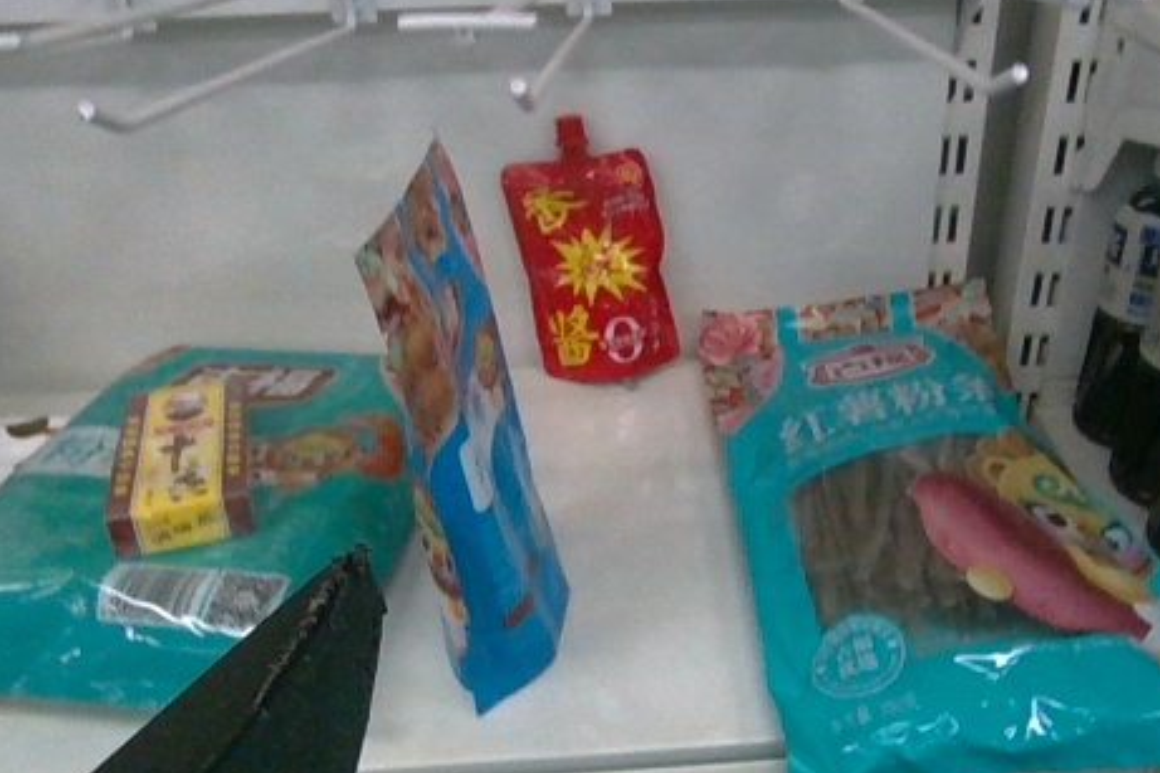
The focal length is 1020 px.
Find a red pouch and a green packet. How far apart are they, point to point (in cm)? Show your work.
Red pouch: at (587, 225), depth ≈ 66.1 cm
Green packet: at (23, 608), depth ≈ 43.3 cm
Offset in the image plane ≈ 29.4 cm
Depth offset = 66.1 - 43.3 = 22.8 cm
Straight-line distance = √(offset in the image plane² + depth offset²) = √(29.4² + 22.8²) = 37.2 cm
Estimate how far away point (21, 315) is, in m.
0.687
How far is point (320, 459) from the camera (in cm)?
52.4
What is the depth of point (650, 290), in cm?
68.2
